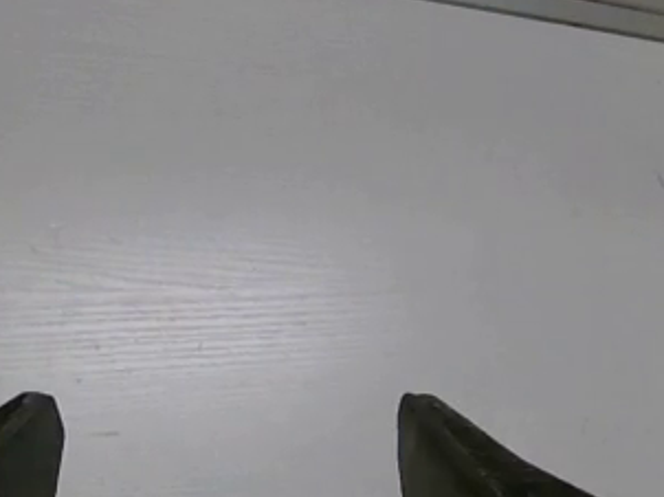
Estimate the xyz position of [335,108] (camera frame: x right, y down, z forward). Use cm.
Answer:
(0.1, -8.5, 53.8)

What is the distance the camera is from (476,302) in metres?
0.549

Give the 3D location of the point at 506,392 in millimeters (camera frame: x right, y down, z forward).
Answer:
(108, 90, 541)

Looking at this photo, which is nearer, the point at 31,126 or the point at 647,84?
the point at 31,126

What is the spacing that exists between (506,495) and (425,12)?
54.1cm

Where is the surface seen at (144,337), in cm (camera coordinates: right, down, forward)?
(-9.7, 4.6, 43.3)

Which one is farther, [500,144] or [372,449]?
[500,144]

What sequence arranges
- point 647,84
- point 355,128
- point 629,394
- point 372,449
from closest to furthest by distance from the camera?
point 372,449 → point 355,128 → point 629,394 → point 647,84

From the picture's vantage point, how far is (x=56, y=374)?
40.5cm

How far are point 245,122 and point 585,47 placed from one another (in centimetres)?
30.5

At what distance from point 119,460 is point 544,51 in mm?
428

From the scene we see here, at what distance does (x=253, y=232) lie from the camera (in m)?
0.483

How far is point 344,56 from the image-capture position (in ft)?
1.820

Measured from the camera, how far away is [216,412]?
441mm

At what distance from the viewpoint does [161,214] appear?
458 mm

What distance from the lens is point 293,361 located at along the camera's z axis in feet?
1.549

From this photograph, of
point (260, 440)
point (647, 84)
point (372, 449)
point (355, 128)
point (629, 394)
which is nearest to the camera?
point (260, 440)

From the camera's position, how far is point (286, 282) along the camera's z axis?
1.589 feet

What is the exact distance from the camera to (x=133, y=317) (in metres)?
0.433

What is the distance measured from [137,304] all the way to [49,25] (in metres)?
0.158

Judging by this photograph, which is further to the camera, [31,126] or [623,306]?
[623,306]

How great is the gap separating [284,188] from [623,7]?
1.201 feet

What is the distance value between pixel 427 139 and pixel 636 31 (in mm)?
248
